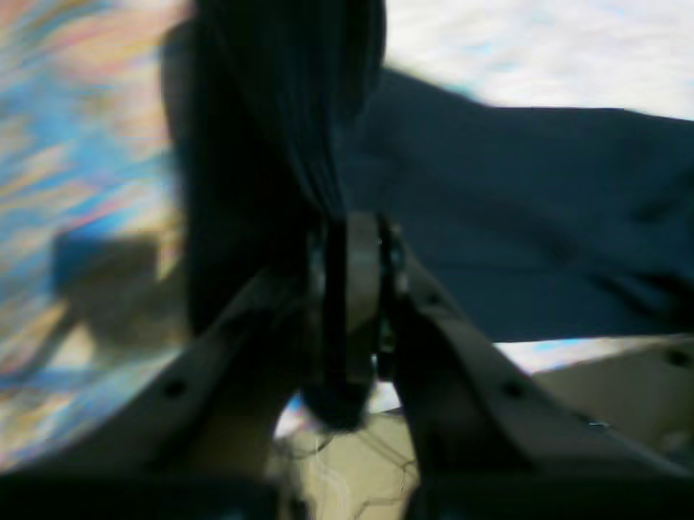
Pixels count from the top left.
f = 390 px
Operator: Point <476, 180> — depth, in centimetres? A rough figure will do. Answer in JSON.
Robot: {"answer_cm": 25}
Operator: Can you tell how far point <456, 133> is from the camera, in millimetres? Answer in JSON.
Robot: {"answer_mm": 244}
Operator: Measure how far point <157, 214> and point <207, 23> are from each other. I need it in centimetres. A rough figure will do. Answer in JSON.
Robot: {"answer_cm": 10}
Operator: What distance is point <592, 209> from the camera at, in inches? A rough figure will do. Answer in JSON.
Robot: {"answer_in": 11}
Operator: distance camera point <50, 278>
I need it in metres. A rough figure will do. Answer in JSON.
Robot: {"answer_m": 0.20}
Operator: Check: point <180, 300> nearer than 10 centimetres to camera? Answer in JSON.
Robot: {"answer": false}
